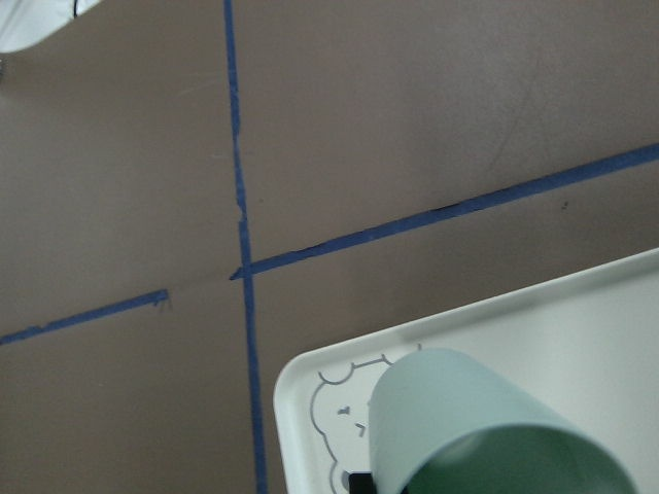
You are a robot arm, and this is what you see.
- The point at x=384, y=125: how much farther than the point at x=617, y=98?
- Measured from the camera, the point at x=384, y=125 sits behind the point at x=617, y=98 by 71mm.
- The point at x=328, y=423: how much farther than the point at x=532, y=379?
- Measured from the camera, the point at x=328, y=423 sits behind the point at x=532, y=379 by 50mm.
- The point at x=21, y=366: how much farther than the point at x=304, y=302?
- Measured from the camera, the point at x=21, y=366 sits behind the point at x=304, y=302 by 137mm.
- How far is the point at x=386, y=64 from where the picture was taken?
- The camera sees the point at x=386, y=64 at a depth of 380mm.
- How far is the point at x=532, y=379 located from the point at x=386, y=64?
- distance from the point at x=532, y=379 to the point at x=386, y=64 is roughly 256mm
- Length of the straight line joining the point at x=384, y=125 and the point at x=304, y=302?
- distance from the point at x=384, y=125 to the point at x=304, y=302 is roughly 150mm
